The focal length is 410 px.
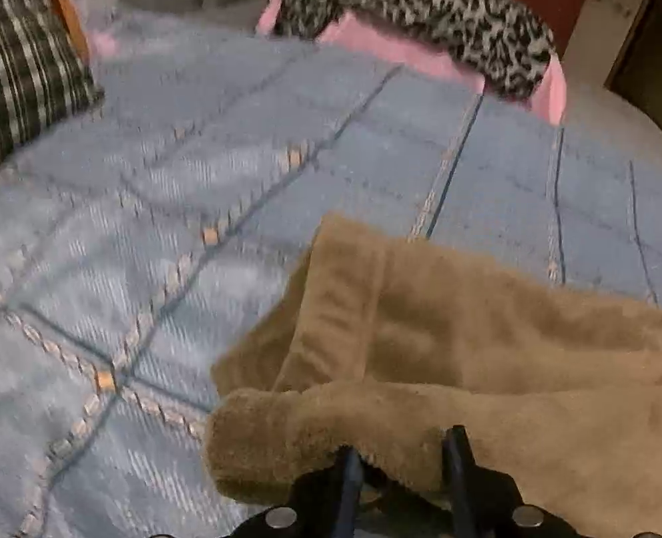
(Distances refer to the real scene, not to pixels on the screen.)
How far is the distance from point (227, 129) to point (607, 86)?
13.435ft

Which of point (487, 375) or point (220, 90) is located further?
point (220, 90)

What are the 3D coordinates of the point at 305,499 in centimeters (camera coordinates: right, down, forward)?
(-0.7, 5.0, 8.1)

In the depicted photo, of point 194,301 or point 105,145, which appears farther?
point 105,145

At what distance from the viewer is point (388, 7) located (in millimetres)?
814

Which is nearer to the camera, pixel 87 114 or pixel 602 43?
pixel 87 114

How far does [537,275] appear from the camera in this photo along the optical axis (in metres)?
0.33

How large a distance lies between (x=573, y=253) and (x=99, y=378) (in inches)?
16.54

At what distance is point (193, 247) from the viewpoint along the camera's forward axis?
0.29 metres

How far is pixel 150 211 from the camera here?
30.4cm

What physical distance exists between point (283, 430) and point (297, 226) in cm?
21.1

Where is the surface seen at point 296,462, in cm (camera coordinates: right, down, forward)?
(-1.3, 6.2, 12.3)

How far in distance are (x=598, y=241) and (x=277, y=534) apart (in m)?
0.46

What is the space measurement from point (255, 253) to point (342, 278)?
0.341 ft

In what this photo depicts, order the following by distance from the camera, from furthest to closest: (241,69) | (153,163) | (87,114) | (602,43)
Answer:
(602,43) > (241,69) > (87,114) > (153,163)

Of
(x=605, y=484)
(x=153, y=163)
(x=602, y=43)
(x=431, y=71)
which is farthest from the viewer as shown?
(x=602, y=43)

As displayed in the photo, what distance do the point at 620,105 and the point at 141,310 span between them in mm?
2711

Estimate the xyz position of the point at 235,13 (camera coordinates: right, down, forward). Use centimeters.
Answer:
(-30.7, -75.0, 101.7)

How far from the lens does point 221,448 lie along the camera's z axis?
0.432 feet

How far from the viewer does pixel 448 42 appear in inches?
32.22

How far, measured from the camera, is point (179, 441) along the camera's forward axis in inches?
7.53

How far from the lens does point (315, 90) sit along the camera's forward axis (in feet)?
1.64

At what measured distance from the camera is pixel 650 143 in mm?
1470
